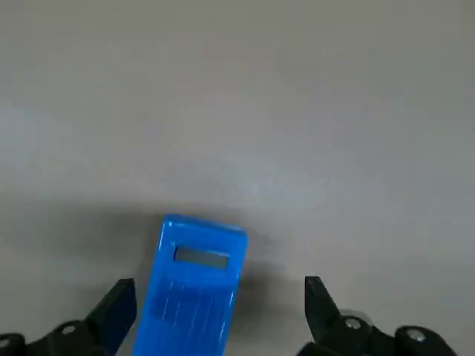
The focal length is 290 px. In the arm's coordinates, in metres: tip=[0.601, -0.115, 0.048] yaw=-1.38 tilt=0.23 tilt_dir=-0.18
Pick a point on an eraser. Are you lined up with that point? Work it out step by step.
Eraser: at (191, 293)
Where the gripper would land: (222, 276)
Gap right in the image: about -0.017 m
Gap up in the image: about -0.009 m
Image right, in the arm's axes = (cos(yaw), sin(yaw)) = (cos(-1.38), sin(-1.38)) = (0.190, -0.982)
Image up, in the arm's axes = (-sin(yaw), cos(yaw)) = (0.982, 0.190)
Move = gap right * image right + gap up * image up = -0.017 * (0.190, -0.982) + (-0.009) * (0.982, 0.190) = (-0.012, 0.015) m
New position = tip + move = (0.601, -0.115) + (-0.012, 0.015) = (0.589, -0.100) m
Distance to move = sqrt((-0.012)^2 + 0.015^2) = 0.019 m
Lined up (within 0.02 m)? 0.019 < 0.02, so yes
